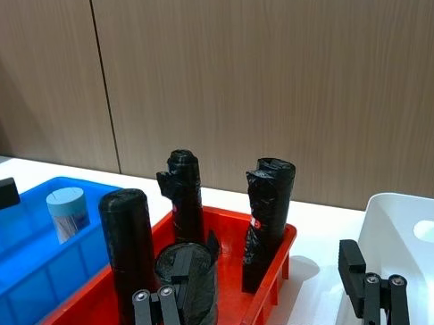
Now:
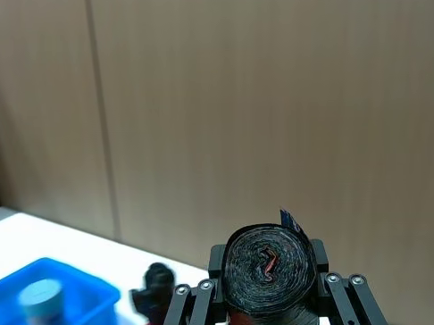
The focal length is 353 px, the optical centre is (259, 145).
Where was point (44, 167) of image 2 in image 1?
[40, 107]
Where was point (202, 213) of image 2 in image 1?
[203, 133]
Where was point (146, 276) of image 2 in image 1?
[170, 161]
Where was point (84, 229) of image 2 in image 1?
[85, 166]
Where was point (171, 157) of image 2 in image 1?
[172, 81]
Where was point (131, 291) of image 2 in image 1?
[157, 175]
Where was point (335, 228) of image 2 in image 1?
[327, 130]
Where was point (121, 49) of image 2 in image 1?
out of view
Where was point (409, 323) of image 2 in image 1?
hidden
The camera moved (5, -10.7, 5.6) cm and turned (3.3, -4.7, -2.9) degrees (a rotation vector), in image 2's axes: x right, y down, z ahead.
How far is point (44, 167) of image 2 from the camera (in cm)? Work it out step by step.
In image 1: (40, 107)
Lens distortion: small
With the camera's turn undone = (40, 107) rotated by (-3.3, 4.7, 2.9) degrees = (81, 119)
Shift in y = 119 − 167 = -48 px
Pixels from centre = 119 − 145 = -26 px
Depth = (focal length × move down − pixels from centre × move ahead) / shift = (353 × (-10.7) − (-26) × 5.6) / (-48) = (-3777.1 − (-145.6)) / (-48) = -3631.5 / (-48) = 75.7 cm
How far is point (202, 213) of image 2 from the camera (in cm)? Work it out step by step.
In image 1: (203, 133)
Lens distortion: small
With the camera's turn undone = (203, 133) rotated by (-3.3, 4.7, 2.9) degrees = (233, 151)
Shift in y = 151 − 213 = -62 px
Pixels from centre = 151 − 145 = 6 px
Depth = (focal length × move down − pixels from centre × move ahead) / shift = (353 × (-10.7) − 6 × 5.6) / (-62) = (-3777.1 − 33.6) / (-62) = -3810.7 / (-62) = 61.5 cm
